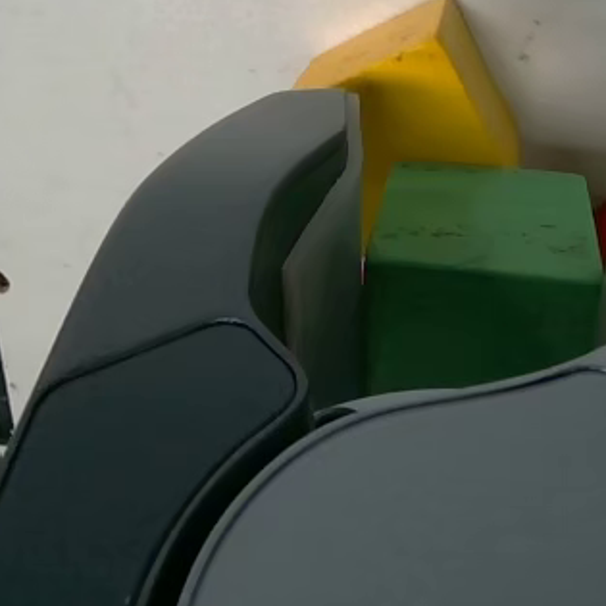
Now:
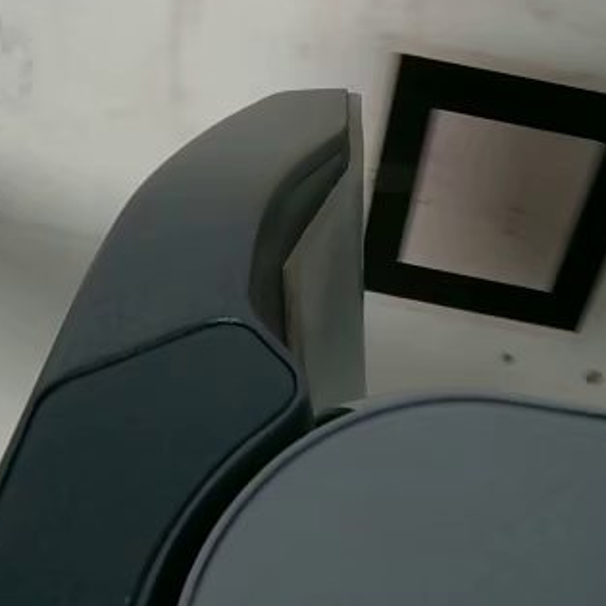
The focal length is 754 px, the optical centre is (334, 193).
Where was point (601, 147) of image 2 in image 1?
out of view
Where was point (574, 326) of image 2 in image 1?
out of view
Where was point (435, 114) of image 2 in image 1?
hidden
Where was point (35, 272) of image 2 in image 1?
out of view
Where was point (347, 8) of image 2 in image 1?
hidden
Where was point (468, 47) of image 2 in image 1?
hidden
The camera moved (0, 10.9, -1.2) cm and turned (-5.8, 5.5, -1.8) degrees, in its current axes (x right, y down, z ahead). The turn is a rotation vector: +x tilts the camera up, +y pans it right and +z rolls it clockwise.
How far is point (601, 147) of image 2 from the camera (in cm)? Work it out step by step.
In image 1: out of view, so can't triangulate
Depth by eye ≈ 26.9 cm
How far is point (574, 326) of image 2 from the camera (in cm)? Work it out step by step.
In image 1: out of view, so can't triangulate
Depth by eye ≈ 31.3 cm
